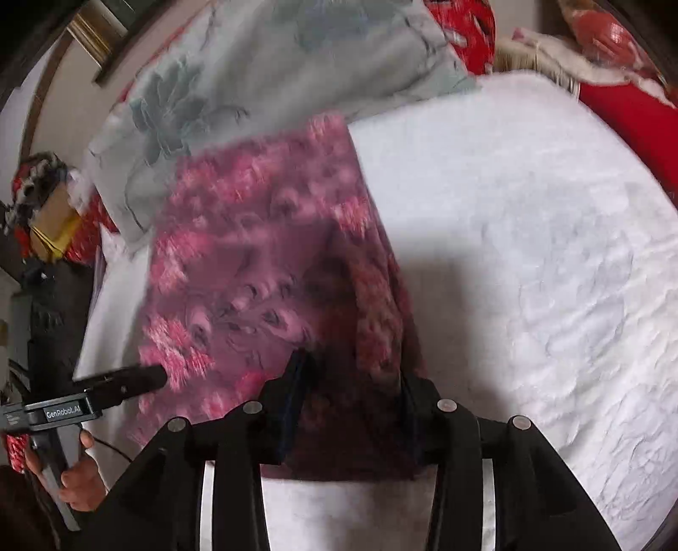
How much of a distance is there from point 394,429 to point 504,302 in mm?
80

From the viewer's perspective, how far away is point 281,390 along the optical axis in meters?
0.09

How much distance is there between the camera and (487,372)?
0.337ft

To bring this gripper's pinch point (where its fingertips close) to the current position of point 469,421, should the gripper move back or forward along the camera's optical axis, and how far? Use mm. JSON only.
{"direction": "back", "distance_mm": 62}

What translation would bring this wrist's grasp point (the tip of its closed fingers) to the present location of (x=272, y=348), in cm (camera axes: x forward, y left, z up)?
(0.7, 4.0, 0.5)

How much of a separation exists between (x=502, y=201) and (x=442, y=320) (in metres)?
0.09

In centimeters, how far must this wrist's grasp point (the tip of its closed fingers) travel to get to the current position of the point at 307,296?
4.1

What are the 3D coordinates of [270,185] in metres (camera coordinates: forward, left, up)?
(0.184, 0.056, 0.081)

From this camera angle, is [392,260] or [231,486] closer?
[231,486]

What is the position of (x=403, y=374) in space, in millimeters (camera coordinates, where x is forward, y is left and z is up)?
(102, -25, -35)

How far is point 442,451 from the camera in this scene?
0.06 m

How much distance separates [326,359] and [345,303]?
30 millimetres

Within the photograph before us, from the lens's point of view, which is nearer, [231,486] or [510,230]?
[231,486]

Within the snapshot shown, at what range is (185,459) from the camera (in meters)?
0.05

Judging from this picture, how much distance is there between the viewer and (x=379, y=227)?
16.3 cm

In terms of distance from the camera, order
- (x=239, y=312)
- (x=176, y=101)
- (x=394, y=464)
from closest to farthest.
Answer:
1. (x=394, y=464)
2. (x=239, y=312)
3. (x=176, y=101)

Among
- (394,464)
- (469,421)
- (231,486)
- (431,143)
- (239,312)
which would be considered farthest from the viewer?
(431,143)

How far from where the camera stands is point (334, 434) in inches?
4.44

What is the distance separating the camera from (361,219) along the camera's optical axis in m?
0.15

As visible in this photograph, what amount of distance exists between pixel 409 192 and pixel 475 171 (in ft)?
0.17

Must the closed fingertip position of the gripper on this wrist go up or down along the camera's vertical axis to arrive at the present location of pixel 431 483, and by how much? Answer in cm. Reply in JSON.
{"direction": "down", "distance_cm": 5.2}

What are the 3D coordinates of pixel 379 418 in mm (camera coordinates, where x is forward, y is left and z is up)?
(106, -16, -57)

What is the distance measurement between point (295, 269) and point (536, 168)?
180 mm

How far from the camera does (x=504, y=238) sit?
125mm

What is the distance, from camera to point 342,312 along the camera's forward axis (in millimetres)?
133

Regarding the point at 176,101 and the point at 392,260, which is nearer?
the point at 392,260

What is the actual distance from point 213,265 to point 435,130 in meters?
0.21
